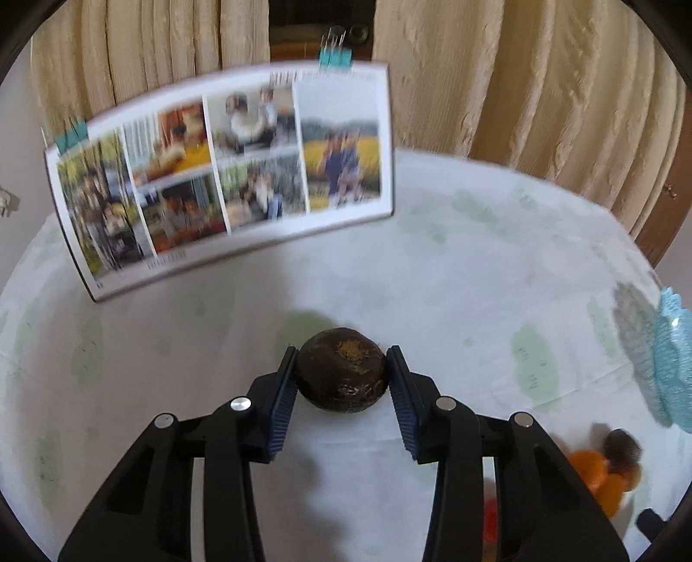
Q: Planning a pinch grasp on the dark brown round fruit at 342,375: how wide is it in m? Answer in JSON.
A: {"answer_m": 0.037}
